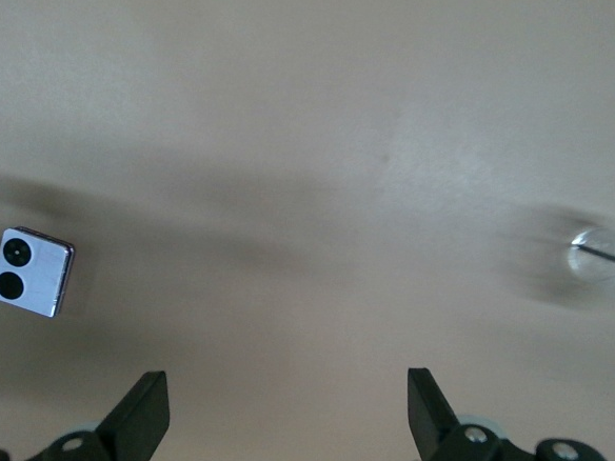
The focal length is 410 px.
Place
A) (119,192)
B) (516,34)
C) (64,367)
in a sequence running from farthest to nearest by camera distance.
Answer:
(64,367) → (119,192) → (516,34)

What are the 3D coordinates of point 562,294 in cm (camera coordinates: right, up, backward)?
(27.5, -6.9, -43.0)

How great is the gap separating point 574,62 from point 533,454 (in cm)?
42.9

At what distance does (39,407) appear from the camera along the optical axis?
1.604 ft

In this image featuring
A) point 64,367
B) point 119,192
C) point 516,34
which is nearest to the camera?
point 516,34

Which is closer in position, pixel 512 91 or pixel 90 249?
pixel 512 91

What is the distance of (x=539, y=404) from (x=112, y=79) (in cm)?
58.7

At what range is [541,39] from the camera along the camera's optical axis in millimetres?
399

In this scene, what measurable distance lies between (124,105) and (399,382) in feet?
1.398

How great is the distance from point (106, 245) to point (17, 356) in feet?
0.583

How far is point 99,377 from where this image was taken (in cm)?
47.9

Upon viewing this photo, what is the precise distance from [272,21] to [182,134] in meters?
0.149

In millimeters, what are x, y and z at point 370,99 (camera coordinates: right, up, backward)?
(65, 135, -417)

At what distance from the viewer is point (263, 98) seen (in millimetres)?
424

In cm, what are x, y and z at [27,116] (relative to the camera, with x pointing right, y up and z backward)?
(-30.3, 12.4, -44.2)

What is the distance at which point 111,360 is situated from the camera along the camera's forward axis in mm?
475

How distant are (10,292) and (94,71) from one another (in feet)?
0.849

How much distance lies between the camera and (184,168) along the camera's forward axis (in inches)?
17.30

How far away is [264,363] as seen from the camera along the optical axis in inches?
18.21

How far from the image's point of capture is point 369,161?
1.395ft

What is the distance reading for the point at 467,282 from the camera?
1.427ft

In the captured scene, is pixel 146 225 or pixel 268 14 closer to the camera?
pixel 268 14
